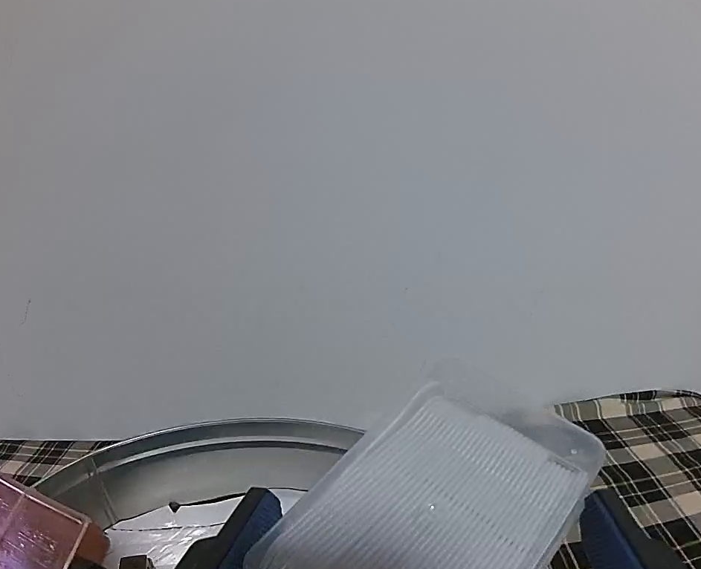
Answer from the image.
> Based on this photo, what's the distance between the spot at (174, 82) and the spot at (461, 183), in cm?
About 22.9 cm
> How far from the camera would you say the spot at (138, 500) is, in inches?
About 9.2 in
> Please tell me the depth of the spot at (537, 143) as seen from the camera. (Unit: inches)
About 12.2 in
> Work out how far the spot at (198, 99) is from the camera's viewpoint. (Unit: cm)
About 30.7 cm
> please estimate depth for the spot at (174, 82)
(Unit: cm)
About 30.4 cm
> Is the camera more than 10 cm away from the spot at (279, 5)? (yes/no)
Yes
